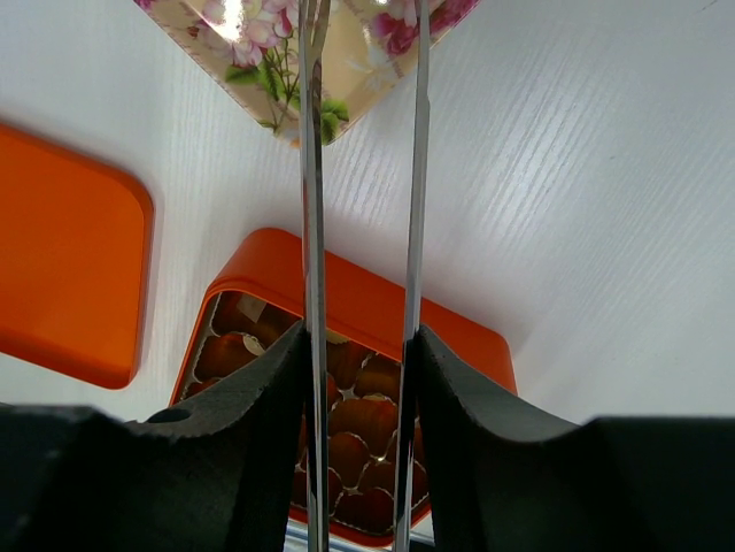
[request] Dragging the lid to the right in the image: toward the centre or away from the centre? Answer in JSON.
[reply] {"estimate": "toward the centre"}
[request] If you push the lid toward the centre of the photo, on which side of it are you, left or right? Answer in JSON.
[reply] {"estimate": "left"}
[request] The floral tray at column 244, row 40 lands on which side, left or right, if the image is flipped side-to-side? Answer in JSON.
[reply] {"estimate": "right"}
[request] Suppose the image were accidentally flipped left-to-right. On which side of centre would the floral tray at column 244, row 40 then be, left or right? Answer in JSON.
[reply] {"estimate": "right"}
